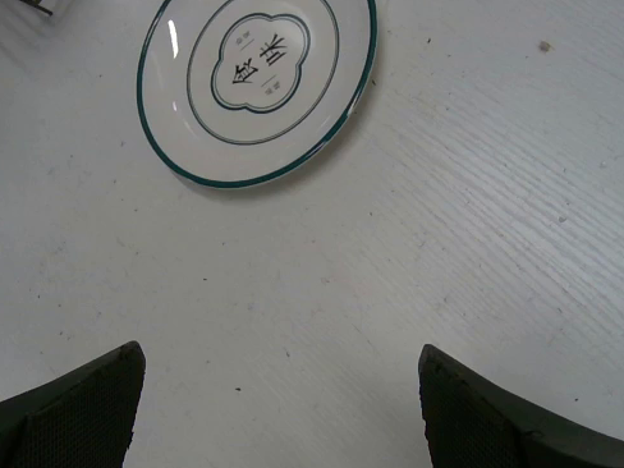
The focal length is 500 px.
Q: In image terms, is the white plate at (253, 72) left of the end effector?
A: Yep.
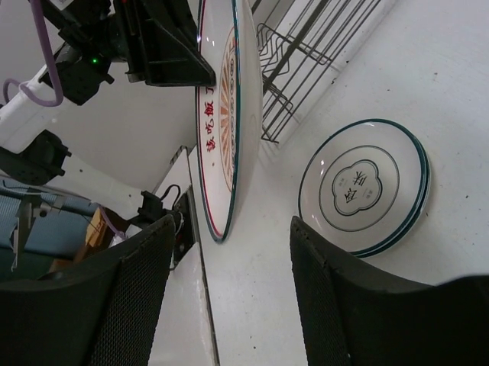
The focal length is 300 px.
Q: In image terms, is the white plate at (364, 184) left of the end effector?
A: Nope.
